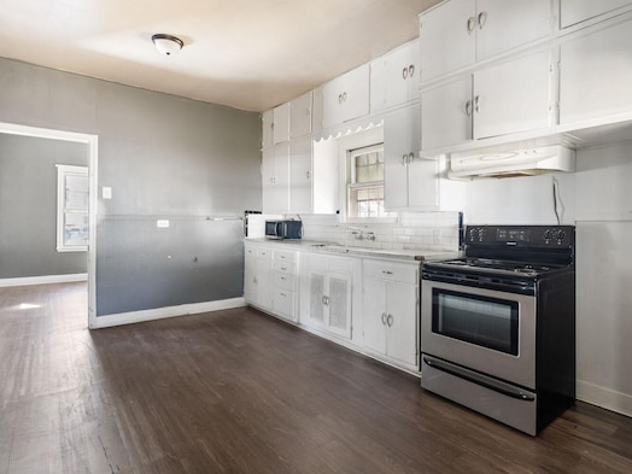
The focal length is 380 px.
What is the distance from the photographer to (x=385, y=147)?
3.41 meters

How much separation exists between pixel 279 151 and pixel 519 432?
4.09 meters

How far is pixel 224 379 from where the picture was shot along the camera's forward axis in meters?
2.94

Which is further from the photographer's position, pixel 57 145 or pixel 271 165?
pixel 57 145

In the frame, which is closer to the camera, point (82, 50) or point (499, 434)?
point (499, 434)

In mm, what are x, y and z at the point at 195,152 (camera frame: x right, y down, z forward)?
(-1555, -1104, 5017)

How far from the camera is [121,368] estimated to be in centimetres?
320

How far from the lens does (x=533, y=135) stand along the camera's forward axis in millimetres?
2149

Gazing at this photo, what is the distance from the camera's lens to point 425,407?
2449 mm

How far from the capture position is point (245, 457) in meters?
1.97

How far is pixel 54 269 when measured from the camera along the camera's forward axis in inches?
299

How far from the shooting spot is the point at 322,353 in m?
3.46

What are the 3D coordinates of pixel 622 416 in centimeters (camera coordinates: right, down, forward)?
(190, 111, 227)

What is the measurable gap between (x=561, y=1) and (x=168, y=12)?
266 centimetres

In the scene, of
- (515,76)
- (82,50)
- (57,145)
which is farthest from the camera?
(57,145)

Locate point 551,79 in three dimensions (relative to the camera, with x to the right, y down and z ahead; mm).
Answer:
(1338, -896, 2067)

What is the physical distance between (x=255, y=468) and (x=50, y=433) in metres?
1.25

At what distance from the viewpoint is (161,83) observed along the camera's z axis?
447 cm

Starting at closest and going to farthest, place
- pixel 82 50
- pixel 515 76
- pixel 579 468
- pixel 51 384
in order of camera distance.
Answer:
pixel 579 468 → pixel 515 76 → pixel 51 384 → pixel 82 50

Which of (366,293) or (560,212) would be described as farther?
(366,293)

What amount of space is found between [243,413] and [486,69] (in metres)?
2.68

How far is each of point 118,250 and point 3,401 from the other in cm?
211

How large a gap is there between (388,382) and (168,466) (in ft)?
5.12
